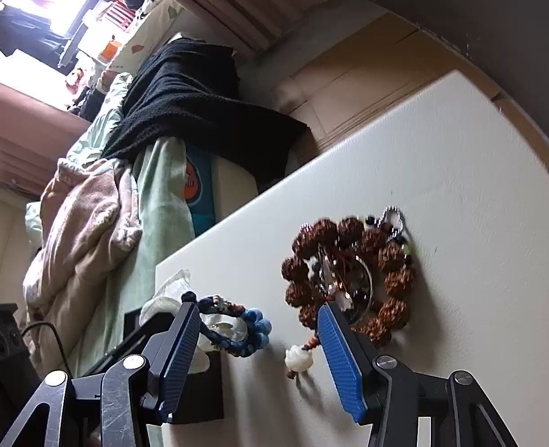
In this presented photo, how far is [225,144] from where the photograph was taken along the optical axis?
0.726 meters

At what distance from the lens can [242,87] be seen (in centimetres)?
134.6

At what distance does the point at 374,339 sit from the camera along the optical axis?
0.480 ft

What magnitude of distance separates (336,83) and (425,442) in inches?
41.36

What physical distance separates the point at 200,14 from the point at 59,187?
3.449 ft

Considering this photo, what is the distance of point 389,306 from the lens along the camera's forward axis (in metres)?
0.147

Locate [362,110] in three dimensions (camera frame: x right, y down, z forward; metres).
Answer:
(0.285, -0.361, 0.809)

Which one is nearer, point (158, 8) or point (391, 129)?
point (391, 129)

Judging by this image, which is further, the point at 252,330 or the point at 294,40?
the point at 294,40

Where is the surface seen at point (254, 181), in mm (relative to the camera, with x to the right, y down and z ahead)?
(-60, -127, 832)

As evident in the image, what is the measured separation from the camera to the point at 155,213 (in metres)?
0.467

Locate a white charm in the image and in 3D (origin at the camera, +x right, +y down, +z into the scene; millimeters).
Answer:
(299,358), at (17, 85, 159)

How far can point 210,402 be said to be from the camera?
0.209 metres

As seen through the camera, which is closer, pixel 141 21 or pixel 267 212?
pixel 267 212

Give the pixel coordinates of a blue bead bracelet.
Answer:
[252, 329]

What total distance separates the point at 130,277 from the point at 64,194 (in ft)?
1.309

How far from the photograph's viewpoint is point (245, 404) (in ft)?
0.672

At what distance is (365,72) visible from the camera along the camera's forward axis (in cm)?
85.3

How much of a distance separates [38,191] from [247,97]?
1881 mm
